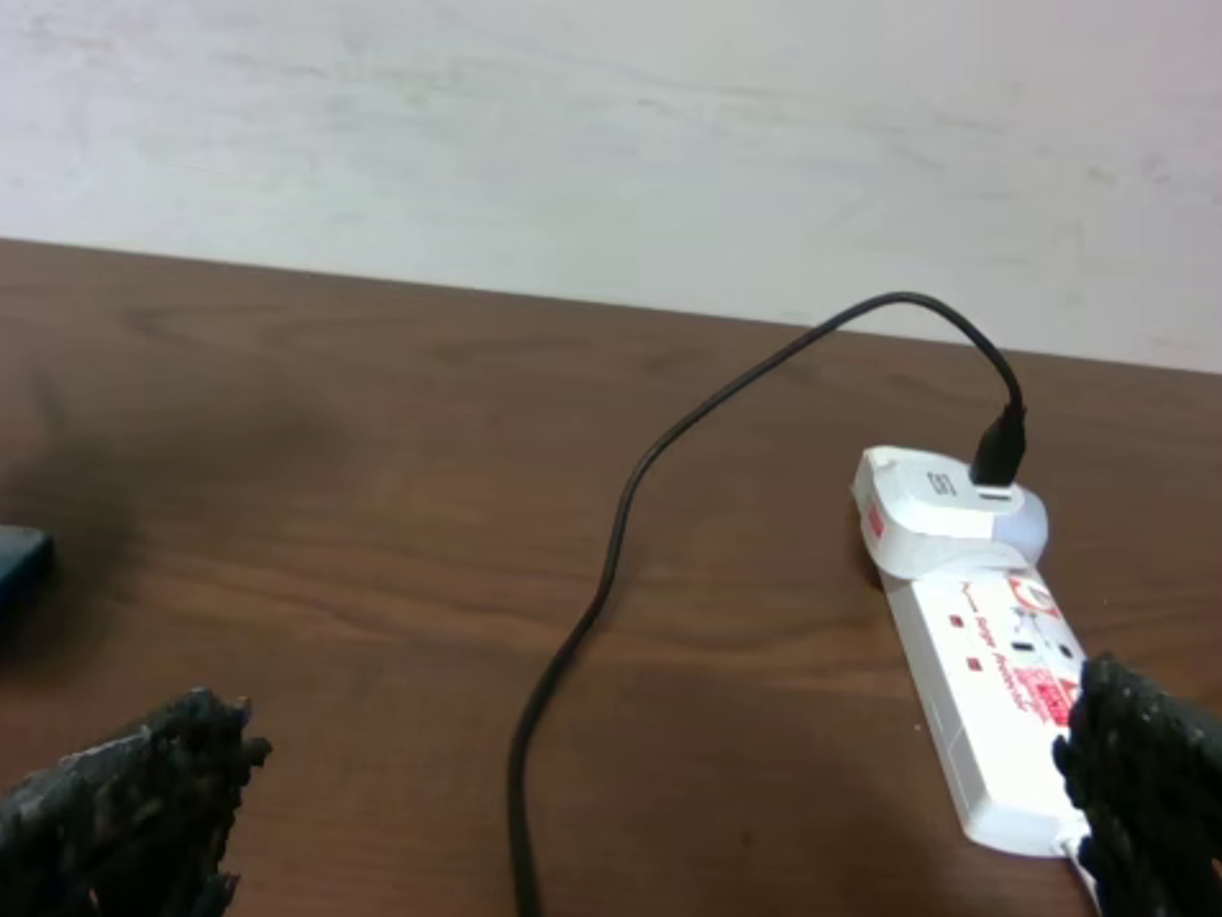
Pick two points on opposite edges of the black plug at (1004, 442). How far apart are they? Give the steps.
Actual size ≈ 4.0 cm
Endpoints: (987, 486), (1020, 403)
Size in the image = sqrt((1020 - 987)^2 + (486 - 403)^2) = 89 px
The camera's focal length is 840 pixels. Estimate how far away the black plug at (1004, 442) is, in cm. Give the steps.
Distance from the camera = focal length * actual size / size in the image = 840 * 4.0 / 89 = 37.8 cm
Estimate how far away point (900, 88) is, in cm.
51.4
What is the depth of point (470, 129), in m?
0.535
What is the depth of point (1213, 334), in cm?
59.0
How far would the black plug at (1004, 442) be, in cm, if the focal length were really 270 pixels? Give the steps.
Distance from the camera = focal length * actual size / size in the image = 270 * 4.0 / 89 = 12.1 cm
